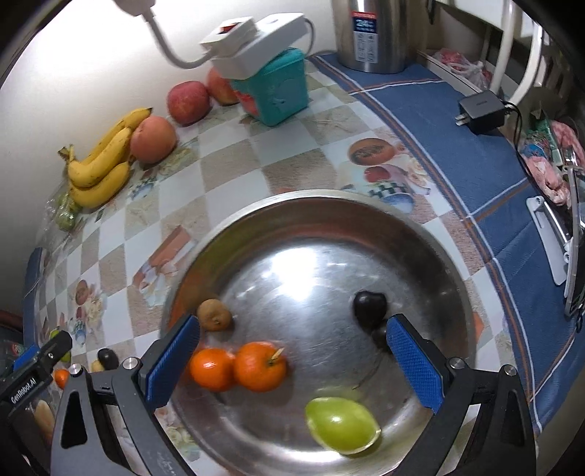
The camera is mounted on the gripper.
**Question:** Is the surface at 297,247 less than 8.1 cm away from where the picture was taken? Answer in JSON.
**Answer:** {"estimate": false}

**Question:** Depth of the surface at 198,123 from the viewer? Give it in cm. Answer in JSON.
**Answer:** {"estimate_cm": 28.3}

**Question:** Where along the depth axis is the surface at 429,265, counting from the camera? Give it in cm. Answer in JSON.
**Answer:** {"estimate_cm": 13.7}

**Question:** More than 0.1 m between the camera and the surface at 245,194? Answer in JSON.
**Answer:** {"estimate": true}

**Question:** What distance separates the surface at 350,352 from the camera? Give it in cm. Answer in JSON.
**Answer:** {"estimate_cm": 15.0}

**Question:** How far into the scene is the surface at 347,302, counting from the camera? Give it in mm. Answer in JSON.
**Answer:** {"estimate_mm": 162}

